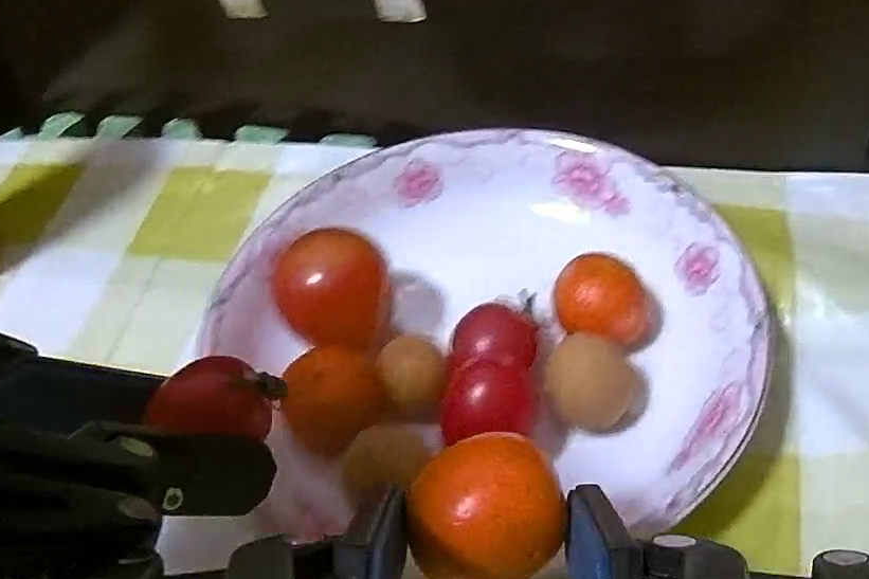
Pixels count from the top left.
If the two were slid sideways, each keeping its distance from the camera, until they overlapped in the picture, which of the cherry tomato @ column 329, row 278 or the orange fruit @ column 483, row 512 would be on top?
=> the orange fruit
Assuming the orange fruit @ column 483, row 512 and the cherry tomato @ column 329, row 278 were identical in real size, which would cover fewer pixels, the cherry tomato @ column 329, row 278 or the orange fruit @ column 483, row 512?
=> the cherry tomato
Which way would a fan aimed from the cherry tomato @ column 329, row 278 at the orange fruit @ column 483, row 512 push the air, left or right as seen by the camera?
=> right
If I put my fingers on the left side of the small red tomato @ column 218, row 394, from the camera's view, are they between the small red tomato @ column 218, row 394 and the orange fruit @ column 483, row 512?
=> no
